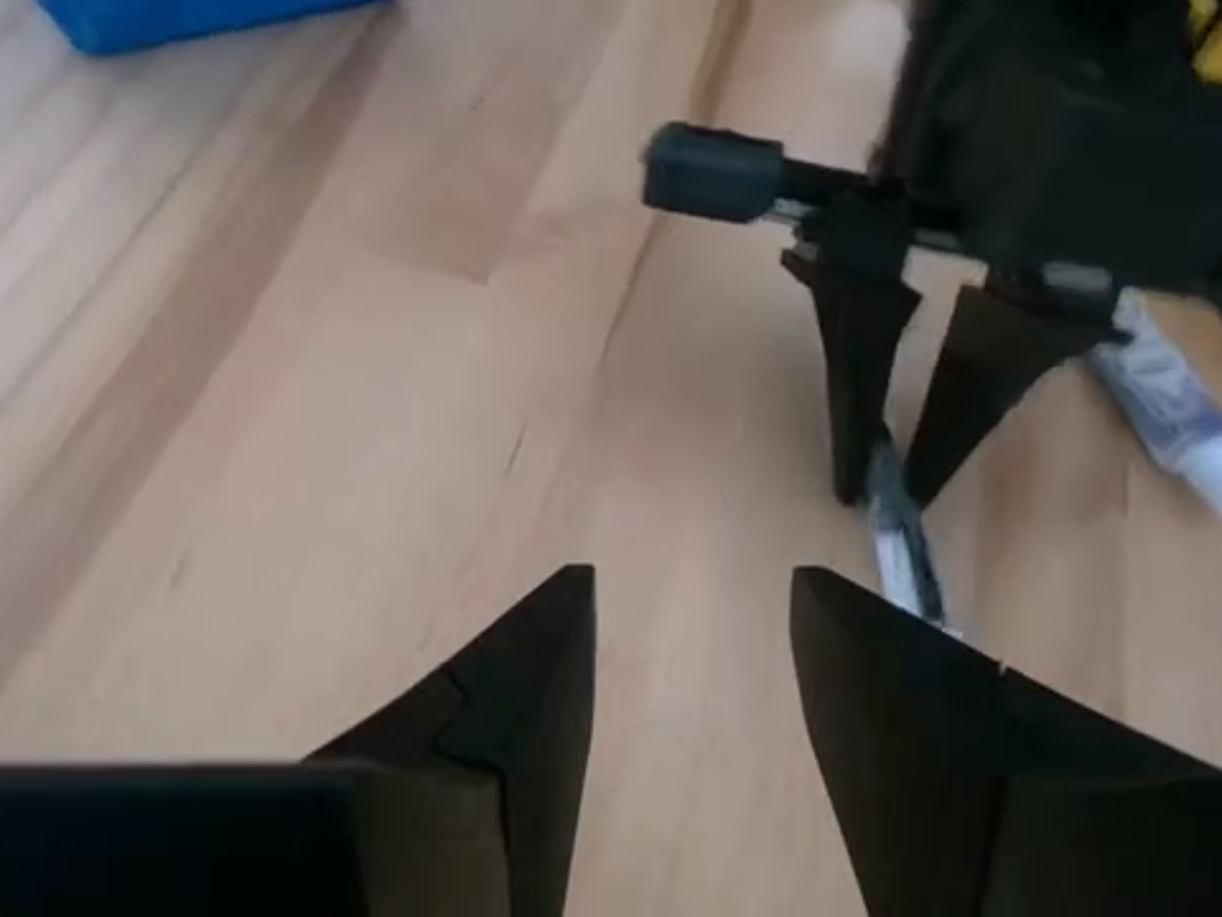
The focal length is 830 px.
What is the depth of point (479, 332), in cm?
27.5
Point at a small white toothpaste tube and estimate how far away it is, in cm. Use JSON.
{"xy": [1185, 429], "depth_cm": 27.4}
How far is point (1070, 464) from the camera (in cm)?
28.1
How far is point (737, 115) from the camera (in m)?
0.336
